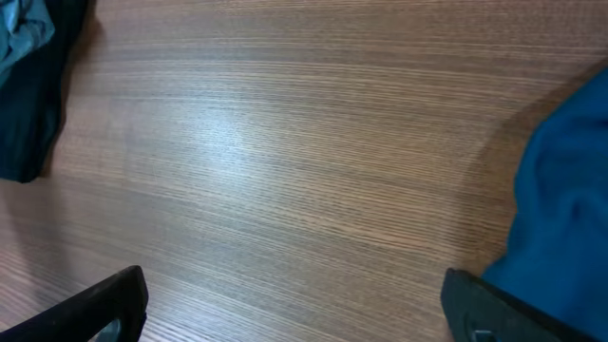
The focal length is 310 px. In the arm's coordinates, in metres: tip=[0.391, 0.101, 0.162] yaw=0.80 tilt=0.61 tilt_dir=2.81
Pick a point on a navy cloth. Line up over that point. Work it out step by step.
Navy cloth: at (549, 271)
Where the gripper would land: (360, 234)
Error right in the image: about 0.123 m
Error up in the image: about -0.018 m
Image right, in the arm's axes = (cos(yaw), sin(yaw)) = (cos(0.80), sin(0.80)) = (0.697, 0.717)
Image up, in the arm's axes = (-sin(yaw), cos(yaw)) = (-0.717, 0.697)
Move = error right * image right + error up * image up = 0.123 * (0.697, 0.717) + (-0.018) * (-0.717, 0.697) = (0.099, 0.076) m
New position = tip + move = (0.391, 0.101) + (0.099, 0.076) = (0.490, 0.177) m
Distance to move = sqrt(0.099^2 + 0.076^2) = 0.125 m
Lined up before the move (within 0.02 m)? 0.125 >= 0.02, so no
